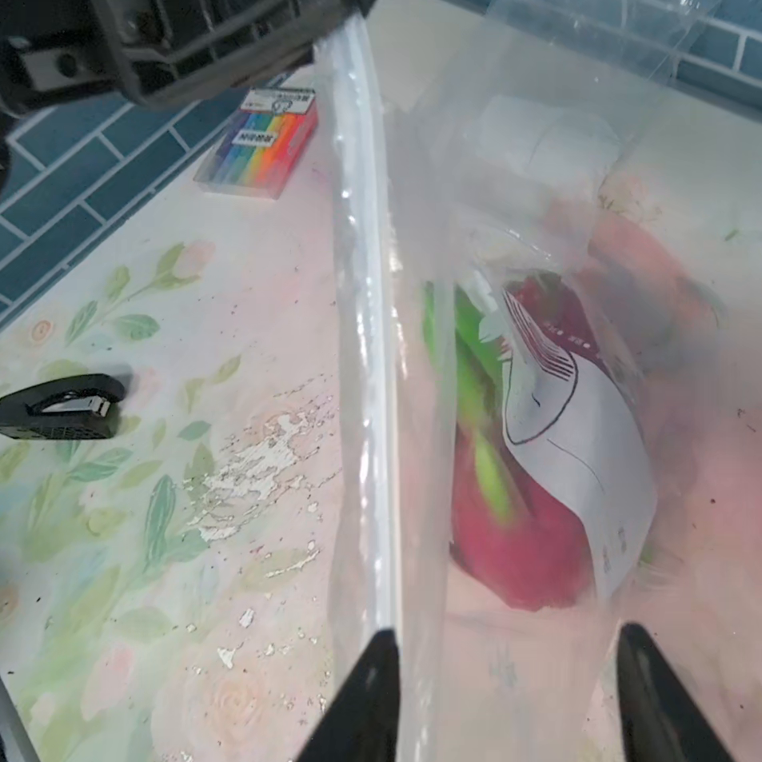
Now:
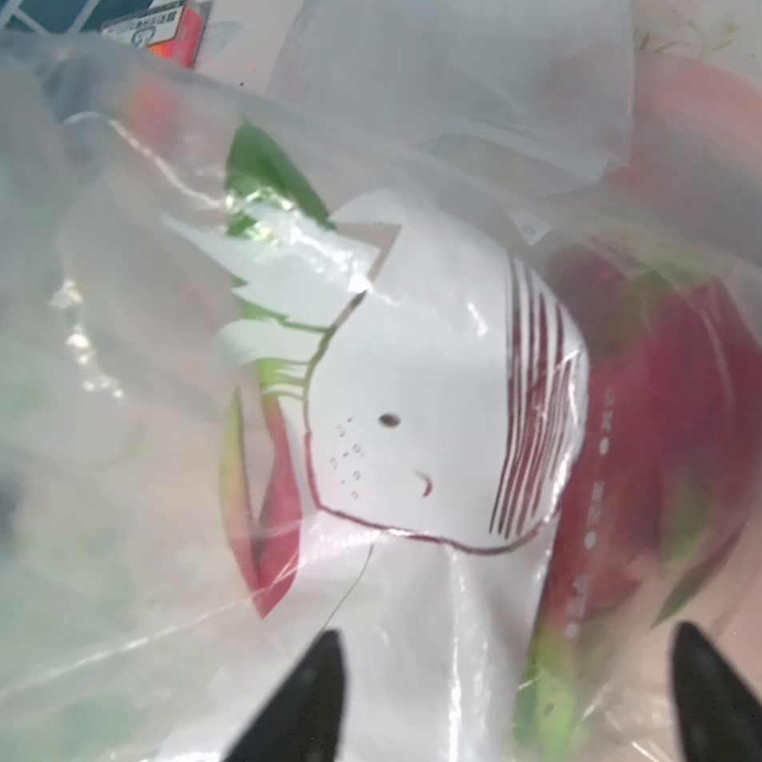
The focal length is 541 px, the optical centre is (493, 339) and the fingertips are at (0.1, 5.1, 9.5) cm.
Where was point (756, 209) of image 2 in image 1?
[652, 317]
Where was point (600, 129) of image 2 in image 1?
[570, 249]
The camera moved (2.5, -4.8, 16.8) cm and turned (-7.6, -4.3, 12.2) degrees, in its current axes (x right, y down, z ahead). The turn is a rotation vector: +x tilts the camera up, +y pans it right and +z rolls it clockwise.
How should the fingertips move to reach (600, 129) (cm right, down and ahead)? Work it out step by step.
Same point in image 1: (570, 249)
Lens distortion: small, but non-square pixels can throw off triangulation
Depth: about 28.3 cm
Right of the camera: about 5.6 cm
Down from the camera: about -10.3 cm
From the fingertips = (right, down, depth) - fingertips = (5.6, -10.3, 28.3) - (0.1, 5.1, 9.5) = (5.5, -15.4, 18.8) cm
Between the fingers? no
